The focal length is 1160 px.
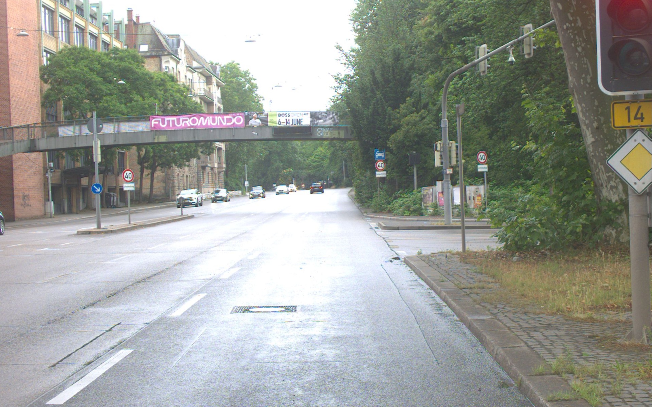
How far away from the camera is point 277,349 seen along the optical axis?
11197 mm

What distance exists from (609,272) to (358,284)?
391cm

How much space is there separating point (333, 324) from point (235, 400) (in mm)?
4631

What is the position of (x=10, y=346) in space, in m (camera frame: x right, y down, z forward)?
(-3.13, 1.46, 11.62)

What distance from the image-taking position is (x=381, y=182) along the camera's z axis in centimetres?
7078

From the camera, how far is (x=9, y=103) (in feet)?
256

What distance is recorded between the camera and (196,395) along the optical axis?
8623 mm

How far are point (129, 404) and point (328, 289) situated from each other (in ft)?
30.5

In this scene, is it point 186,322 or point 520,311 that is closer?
point 520,311

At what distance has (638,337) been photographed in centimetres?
1064

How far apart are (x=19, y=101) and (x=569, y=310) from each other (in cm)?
6986

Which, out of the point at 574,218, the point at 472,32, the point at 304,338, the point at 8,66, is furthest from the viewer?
the point at 8,66

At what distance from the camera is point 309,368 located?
980 centimetres

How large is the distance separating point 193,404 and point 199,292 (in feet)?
29.8

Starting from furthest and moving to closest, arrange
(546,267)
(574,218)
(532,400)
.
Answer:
(574,218)
(546,267)
(532,400)

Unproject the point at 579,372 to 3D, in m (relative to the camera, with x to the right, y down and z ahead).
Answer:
(1.88, 1.27, 8.58)

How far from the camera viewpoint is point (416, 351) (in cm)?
1089

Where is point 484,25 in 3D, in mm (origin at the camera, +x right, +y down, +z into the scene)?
(9238, -9973, 66996)

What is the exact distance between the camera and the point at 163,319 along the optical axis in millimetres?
13925

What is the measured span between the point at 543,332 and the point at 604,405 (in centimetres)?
352

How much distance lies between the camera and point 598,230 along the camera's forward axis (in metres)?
22.2

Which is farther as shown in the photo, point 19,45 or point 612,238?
point 19,45
